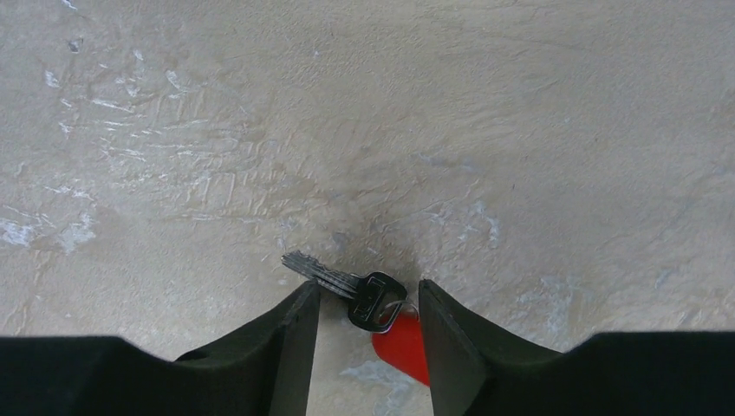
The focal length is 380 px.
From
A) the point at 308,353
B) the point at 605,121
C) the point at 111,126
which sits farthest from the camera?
the point at 605,121

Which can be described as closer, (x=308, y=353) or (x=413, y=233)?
(x=308, y=353)

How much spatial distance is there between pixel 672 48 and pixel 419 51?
0.343 feet

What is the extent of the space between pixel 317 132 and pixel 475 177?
0.065m

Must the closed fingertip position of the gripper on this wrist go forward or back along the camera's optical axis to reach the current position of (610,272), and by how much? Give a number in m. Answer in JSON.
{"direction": "forward", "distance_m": 0.019}

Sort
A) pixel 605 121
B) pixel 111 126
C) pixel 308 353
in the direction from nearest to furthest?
1. pixel 308 353
2. pixel 111 126
3. pixel 605 121

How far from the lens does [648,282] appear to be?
0.171 m

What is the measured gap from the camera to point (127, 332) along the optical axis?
14.8 centimetres

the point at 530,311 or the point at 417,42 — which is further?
the point at 530,311

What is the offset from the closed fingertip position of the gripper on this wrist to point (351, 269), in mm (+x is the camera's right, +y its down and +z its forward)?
(-7, -3, 5)

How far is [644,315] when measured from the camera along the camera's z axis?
0.174m

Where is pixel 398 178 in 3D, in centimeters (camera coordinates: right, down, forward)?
(0.9, -1.4, 14.8)

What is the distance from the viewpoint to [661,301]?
0.570 ft

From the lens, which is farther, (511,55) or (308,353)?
(511,55)

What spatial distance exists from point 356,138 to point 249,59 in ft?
0.155

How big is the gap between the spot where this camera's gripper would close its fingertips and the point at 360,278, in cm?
0.7

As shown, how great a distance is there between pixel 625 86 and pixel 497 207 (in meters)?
0.071

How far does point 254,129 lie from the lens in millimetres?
139

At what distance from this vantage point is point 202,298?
0.149 metres

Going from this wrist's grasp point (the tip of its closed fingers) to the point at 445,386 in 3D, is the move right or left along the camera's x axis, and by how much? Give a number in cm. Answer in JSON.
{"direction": "right", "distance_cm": 1.8}

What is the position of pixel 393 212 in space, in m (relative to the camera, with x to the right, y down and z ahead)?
(0.007, 0.000, 0.151)

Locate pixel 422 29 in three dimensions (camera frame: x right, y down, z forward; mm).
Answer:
(18, -68, 138)

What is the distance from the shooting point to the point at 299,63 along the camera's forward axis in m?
0.136

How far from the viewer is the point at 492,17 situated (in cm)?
14.0

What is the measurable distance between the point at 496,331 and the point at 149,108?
0.135 m

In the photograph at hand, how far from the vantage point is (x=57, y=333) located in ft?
0.476
